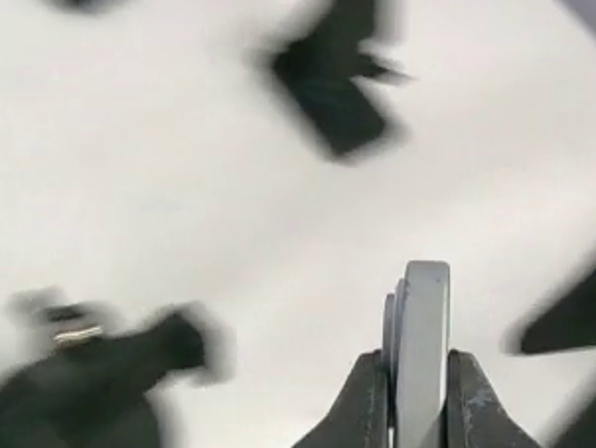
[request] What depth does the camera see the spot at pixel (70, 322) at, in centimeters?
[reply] 32.1 cm
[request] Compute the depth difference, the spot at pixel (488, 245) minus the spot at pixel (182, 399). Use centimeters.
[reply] 12.0 cm
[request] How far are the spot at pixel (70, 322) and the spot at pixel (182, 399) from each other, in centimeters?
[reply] 18.4 cm
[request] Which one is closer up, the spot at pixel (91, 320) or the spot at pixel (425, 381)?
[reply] the spot at pixel (425, 381)
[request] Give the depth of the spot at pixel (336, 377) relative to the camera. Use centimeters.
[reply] 52.3 cm
